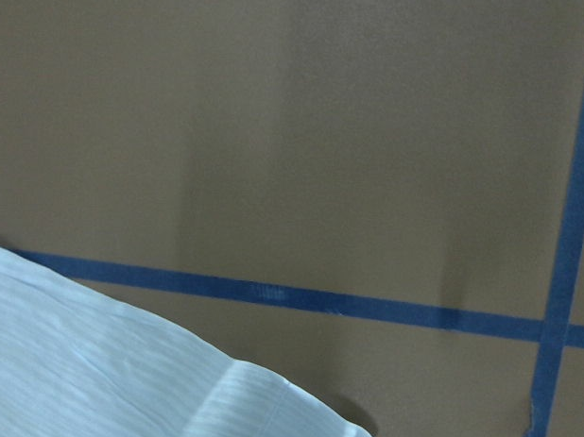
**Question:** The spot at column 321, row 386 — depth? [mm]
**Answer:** 199

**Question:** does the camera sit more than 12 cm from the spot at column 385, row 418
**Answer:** yes

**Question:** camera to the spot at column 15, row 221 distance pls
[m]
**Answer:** 0.207

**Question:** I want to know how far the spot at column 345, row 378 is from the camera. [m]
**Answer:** 0.198

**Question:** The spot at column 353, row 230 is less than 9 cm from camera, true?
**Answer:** no

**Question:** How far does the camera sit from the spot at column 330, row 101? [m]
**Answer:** 0.187

